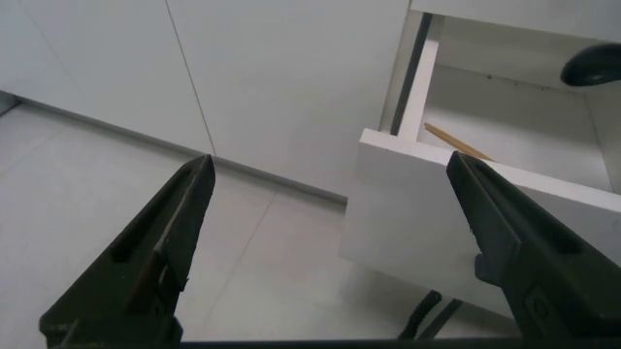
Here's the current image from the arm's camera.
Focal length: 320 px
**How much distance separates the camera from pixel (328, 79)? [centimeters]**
54.4 cm

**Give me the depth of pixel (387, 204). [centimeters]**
30.0 cm

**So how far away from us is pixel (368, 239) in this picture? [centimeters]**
36.5 cm

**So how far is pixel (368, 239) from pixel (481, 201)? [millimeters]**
266 mm

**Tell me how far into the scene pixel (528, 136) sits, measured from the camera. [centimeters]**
52.0 cm

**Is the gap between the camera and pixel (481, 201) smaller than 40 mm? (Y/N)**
N

